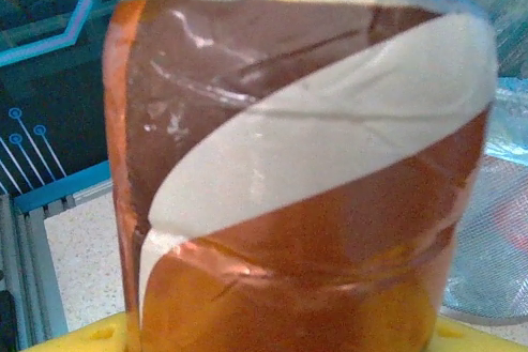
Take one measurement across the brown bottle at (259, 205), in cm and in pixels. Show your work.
Real span ≈ 4.8 cm
Opposite edges: (116, 205), (464, 205)
Span in pixels = 464 - 116 = 348 px
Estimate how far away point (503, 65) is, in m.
0.46
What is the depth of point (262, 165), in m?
0.05
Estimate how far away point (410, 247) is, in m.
0.05
